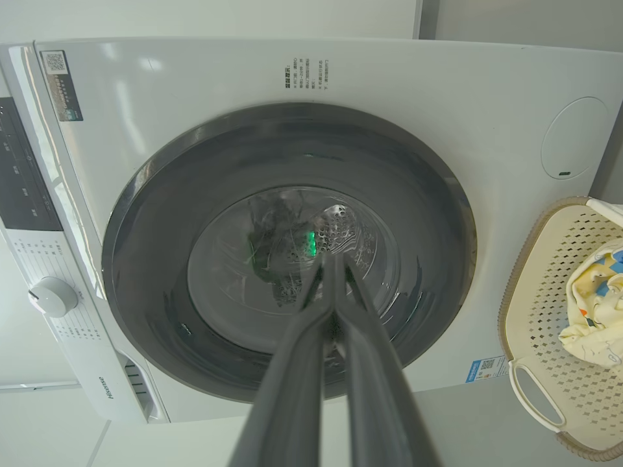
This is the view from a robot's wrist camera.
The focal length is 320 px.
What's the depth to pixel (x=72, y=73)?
317mm
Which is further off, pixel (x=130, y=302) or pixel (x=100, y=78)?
Pixel (x=130, y=302)
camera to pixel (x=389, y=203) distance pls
387mm
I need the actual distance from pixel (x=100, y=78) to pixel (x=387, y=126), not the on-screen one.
283mm
